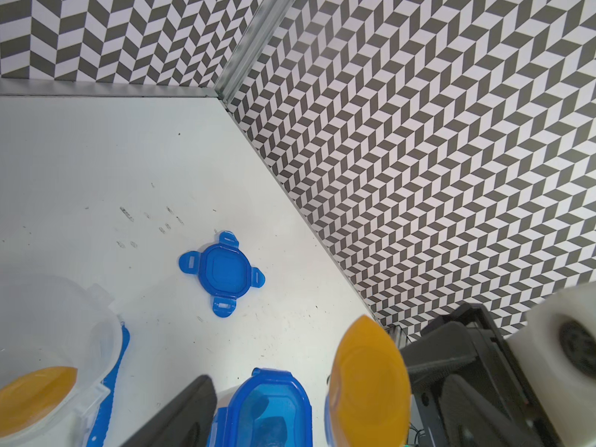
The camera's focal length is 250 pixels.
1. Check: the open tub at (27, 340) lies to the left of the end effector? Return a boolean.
true
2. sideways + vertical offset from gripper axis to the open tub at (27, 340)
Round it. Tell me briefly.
Shift 10 in to the left and 3 in down.
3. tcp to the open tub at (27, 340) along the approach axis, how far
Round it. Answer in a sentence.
Counting only the direction the gripper points, the open tub at (27, 340) is ahead of the jaw tips by 4 in.
